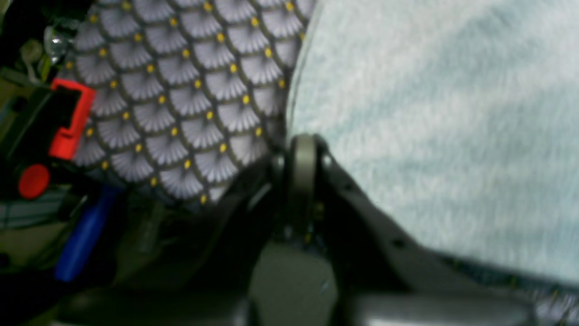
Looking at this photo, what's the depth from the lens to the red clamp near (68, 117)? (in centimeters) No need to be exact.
18 cm
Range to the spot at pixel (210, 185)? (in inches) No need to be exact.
7 in
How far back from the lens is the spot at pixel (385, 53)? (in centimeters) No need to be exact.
17 cm
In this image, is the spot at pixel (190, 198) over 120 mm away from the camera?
yes
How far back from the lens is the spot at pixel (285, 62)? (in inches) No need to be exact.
7 in
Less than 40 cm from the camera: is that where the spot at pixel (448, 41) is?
yes
